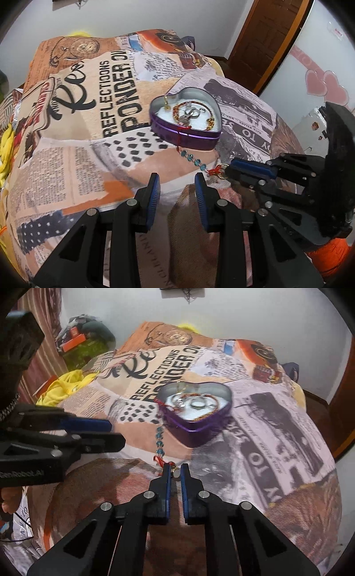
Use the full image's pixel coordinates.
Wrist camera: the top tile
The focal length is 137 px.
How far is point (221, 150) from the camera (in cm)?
18.3
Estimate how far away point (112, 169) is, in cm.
13.8
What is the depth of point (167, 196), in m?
0.136
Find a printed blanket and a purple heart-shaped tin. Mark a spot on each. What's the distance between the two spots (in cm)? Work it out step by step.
Printed blanket: pixel (89, 133), depth ≈ 16.4 cm
Purple heart-shaped tin: pixel (188, 137), depth ≈ 16.4 cm
Difference across the image ≈ 13.9 cm
Depth difference = 16.4 - 16.4 = 0.0 cm
Straight-line distance = sqrt(difference across the image^2 + depth difference^2) = sqrt(13.9^2 + 0.0^2) = 13.9 cm
